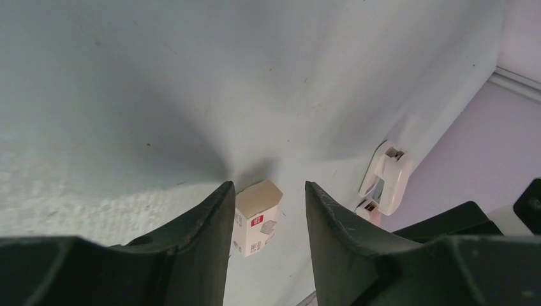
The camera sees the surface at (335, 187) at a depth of 29.9 cm.
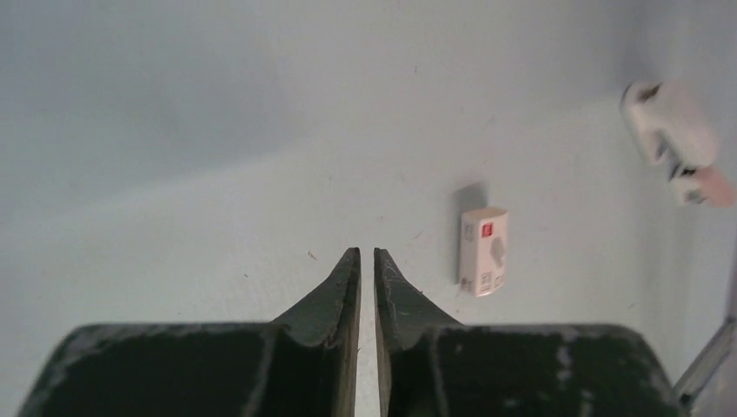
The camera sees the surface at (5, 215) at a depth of 12.4 cm.
